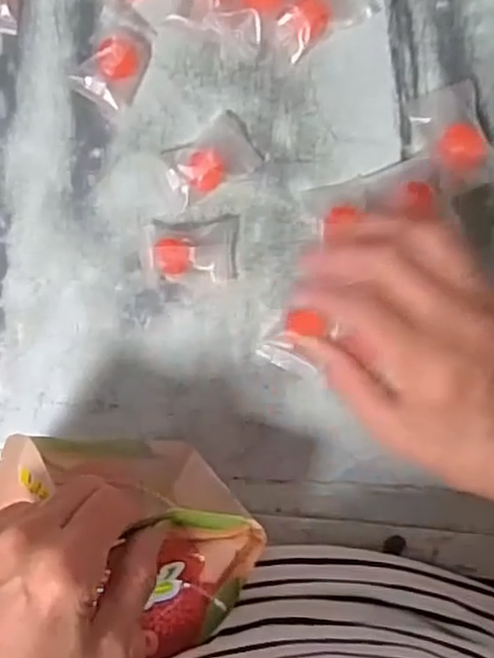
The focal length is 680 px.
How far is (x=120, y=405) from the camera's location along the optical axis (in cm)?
38.0

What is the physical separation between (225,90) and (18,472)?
0.758ft

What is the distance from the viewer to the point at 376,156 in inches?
14.88

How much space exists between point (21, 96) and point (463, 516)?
33.4 centimetres

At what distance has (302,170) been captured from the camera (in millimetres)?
378

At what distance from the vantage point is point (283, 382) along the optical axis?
0.380m

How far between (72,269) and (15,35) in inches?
5.22

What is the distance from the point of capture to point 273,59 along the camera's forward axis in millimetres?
373

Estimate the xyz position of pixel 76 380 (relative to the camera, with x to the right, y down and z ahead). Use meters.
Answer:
(-0.100, 0.029, 0.376)

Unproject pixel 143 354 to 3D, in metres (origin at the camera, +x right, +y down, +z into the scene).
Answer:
(-0.062, 0.014, 0.380)

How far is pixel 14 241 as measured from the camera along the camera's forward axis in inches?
14.62

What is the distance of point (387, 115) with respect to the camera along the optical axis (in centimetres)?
37.7

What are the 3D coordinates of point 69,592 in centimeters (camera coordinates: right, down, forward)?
(-6.9, 10.1, 24.8)

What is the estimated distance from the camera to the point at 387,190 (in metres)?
0.368

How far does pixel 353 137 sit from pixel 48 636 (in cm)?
28.6

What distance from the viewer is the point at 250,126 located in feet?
1.230
